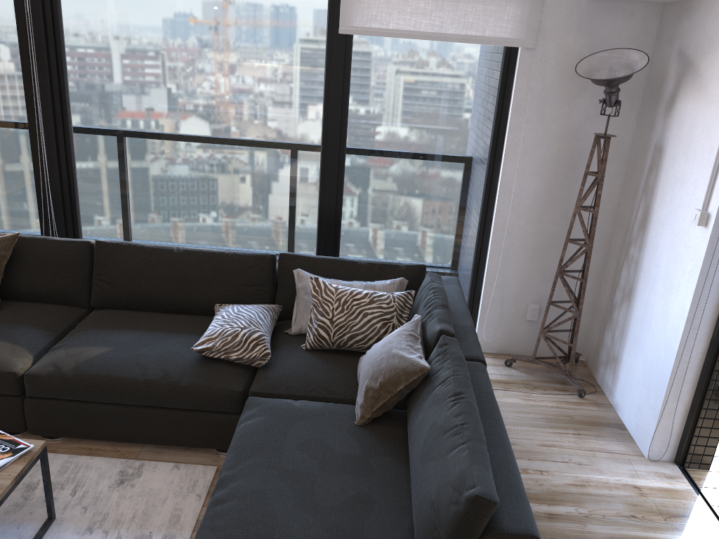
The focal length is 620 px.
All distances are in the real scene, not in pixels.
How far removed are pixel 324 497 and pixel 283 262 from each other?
149 cm

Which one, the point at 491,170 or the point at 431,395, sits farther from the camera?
the point at 491,170

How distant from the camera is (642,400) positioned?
3058mm

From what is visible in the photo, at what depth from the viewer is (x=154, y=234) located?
12.4 ft

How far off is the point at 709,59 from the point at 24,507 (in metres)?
3.35

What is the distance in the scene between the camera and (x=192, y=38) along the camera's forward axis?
11.1ft

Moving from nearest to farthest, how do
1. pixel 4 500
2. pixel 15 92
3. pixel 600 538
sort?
pixel 4 500 < pixel 600 538 < pixel 15 92

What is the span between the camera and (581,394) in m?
3.44

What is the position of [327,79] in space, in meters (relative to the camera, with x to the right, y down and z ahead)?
(-0.18, -1.09, 3.41)

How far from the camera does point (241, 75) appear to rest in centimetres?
344

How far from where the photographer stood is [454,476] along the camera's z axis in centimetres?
175

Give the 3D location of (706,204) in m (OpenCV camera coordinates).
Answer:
(1.46, -0.31, 2.61)

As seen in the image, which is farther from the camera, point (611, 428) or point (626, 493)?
point (611, 428)

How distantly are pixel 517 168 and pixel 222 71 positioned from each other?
173 cm

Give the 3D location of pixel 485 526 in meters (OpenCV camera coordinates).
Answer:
(0.34, 0.67, 1.68)

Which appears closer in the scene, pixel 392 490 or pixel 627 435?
pixel 392 490

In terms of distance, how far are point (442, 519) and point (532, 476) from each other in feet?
4.02

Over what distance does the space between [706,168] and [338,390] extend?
1.83 m

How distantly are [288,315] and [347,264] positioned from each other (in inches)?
16.1

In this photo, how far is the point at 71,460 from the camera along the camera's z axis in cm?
266

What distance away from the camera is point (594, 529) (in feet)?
8.21

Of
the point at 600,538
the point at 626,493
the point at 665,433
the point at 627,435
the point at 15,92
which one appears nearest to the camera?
the point at 600,538

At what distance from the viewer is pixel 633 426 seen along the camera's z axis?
313cm
